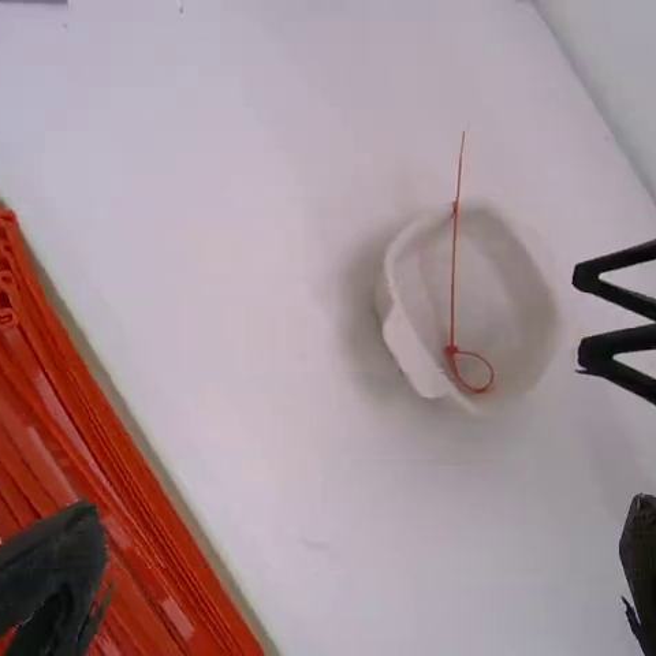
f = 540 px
the white shallow plastic dish near (x=507, y=308) left or right of hand:
right
end effector approach offset of the white shallow plastic dish near (x=507, y=308):
37 centimetres
